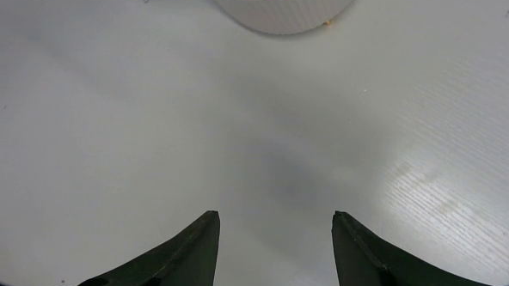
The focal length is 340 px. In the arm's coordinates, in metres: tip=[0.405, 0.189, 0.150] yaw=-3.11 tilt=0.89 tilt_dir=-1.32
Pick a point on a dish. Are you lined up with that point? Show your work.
Dish: pixel (292, 7)
Going straight down, the gripper lands at: (323, 194)
Offset right in the picture: about -0.011 m
Offset up in the picture: about 0.138 m
Picture right, in the arm's axes = (cos(yaw), sin(yaw)) = (cos(-3.11), sin(-3.11)) = (-1.000, -0.032)
Picture up, in the arm's axes = (-sin(yaw), cos(yaw)) = (0.032, -1.000)
Move = offset right * picture right + offset up * picture up = -0.011 * (-1.000, -0.032) + 0.138 * (0.032, -1.000) = (0.015, -0.138) m
New position = tip + move = (0.405, 0.189) + (0.015, -0.138) = (0.420, 0.051) m
Distance to move = sqrt(0.015^2 + (-0.138)^2) = 0.139 m
Lined up (within 0.02 m)? 0.139 >= 0.02, so no
